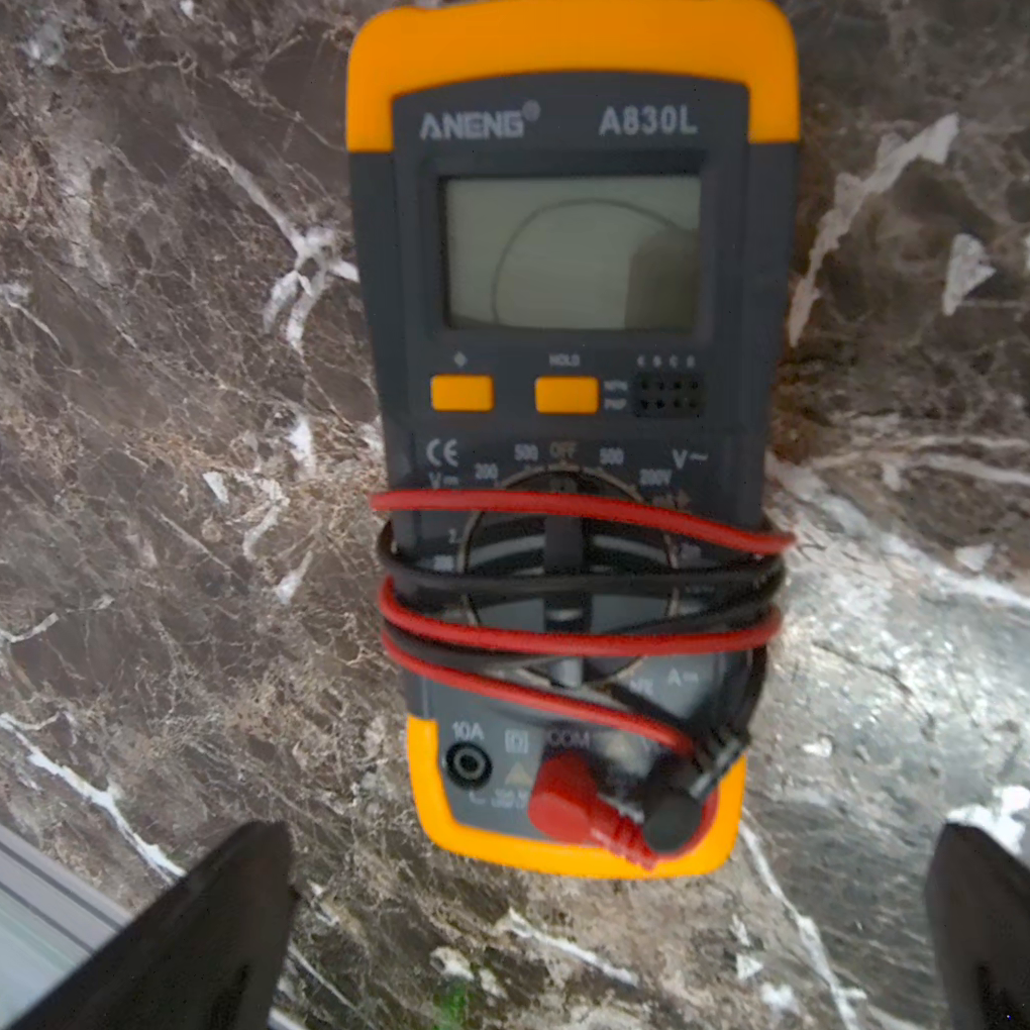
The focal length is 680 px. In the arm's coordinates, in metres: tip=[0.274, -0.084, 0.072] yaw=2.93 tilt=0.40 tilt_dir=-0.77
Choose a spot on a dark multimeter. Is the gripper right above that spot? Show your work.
Dark multimeter: at (570, 135)
Spot straight below the gripper: (648, 761)
Offset right in the picture ≈ -0.015 m
Offset up in the picture ≈ 0.093 m
Picture right, in the arm's axes = (cos(yaw), sin(yaw)) = (cos(2.93), sin(2.93)) = (-0.978, 0.210)
Picture up, in the arm's axes = (-sin(yaw), cos(yaw)) = (-0.210, -0.978)
Move = offset right × picture right + offset up × picture up = -0.015 × (-0.978, 0.210) + 0.093 × (-0.210, -0.978) = (-0.005, -0.094) m
New position = tip + move = (0.274, -0.084) + (-0.005, -0.094) = (0.269, -0.178) m
Distance to move = √((-0.005)² + (-0.094)²) = 0.094 m
Lined up (within 0.02 m)? 0.094 ≥ 0.02, so no
